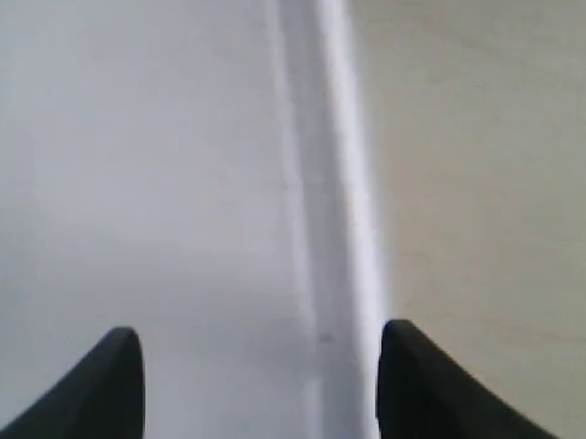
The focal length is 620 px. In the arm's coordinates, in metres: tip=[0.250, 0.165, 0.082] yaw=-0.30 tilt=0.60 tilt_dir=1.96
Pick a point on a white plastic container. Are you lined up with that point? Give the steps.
White plastic container: pixel (145, 140)
Where the gripper would land if lowered straight down: (362, 325)
Error right in the image ≈ -0.086 m
Error up in the image ≈ 0.067 m
Image right, in the arm's axes = (cos(yaw), sin(yaw)) = (cos(-0.30), sin(-0.30)) = (0.955, -0.296)
Image up, in the arm's axes = (-sin(yaw), cos(yaw)) = (0.296, 0.955)
Move = error right × image right + error up × image up = -0.086 × (0.955, -0.296) + 0.067 × (0.296, 0.955) = (-0.062, 0.089) m
Target = tip + move = (0.250, 0.165) + (-0.062, 0.089) = (0.188, 0.254) m
Length of the move = √((-0.062)² + 0.089²) = 0.108 m
Lined up (within 0.02 m)? 0.108 ≥ 0.02, so no
